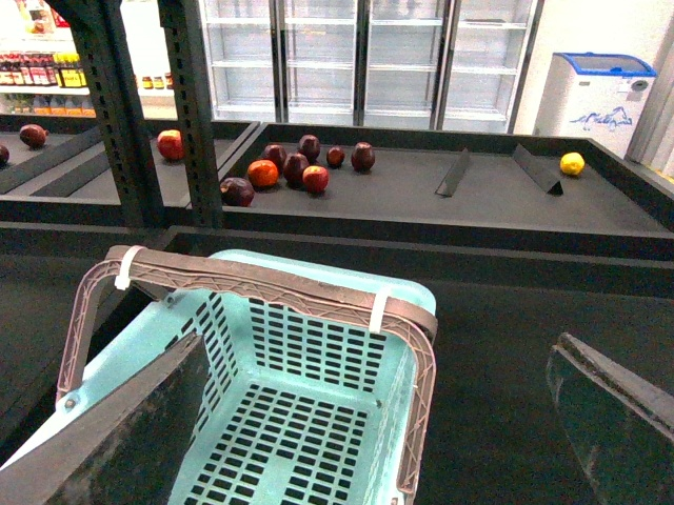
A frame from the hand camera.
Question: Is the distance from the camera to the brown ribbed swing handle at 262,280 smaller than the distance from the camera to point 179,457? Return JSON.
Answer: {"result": false}

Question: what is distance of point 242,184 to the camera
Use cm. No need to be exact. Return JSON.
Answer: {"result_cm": 108}

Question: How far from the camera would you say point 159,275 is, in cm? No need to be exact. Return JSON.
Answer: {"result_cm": 32}

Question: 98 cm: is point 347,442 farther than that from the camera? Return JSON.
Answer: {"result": false}

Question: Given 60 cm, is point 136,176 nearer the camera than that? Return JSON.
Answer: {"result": false}

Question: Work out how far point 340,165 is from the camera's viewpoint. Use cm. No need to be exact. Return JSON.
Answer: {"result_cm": 141}

